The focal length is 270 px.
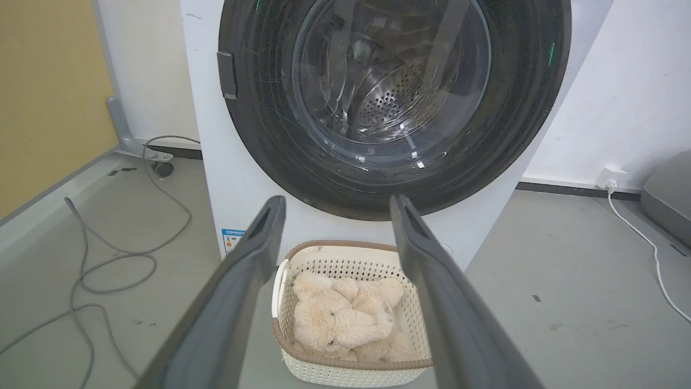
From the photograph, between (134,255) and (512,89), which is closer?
(512,89)

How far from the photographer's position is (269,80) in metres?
0.399

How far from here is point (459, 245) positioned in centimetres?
63.3

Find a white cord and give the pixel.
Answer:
[656,260]

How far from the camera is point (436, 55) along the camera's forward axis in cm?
43.5

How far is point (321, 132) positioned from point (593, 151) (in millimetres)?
1290

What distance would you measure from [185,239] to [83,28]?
70.6cm

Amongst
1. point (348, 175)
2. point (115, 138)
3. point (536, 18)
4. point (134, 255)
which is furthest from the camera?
point (115, 138)

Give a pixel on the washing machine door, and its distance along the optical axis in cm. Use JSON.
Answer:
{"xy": [529, 108], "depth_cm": 40.6}

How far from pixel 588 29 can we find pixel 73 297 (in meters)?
1.109

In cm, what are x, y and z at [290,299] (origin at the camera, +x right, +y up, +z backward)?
(-9.8, -20.5, -48.5)

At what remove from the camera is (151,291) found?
59.7 cm

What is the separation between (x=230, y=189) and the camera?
52.2cm

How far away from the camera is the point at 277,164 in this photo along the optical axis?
456 mm

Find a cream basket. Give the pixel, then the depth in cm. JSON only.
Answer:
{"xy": [286, 356], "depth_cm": 41.2}

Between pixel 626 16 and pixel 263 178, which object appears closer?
pixel 263 178

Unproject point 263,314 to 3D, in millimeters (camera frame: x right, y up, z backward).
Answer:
(-177, -277, -575)

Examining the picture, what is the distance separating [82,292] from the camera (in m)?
0.570

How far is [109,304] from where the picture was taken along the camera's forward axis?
556mm

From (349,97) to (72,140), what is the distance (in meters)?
0.886
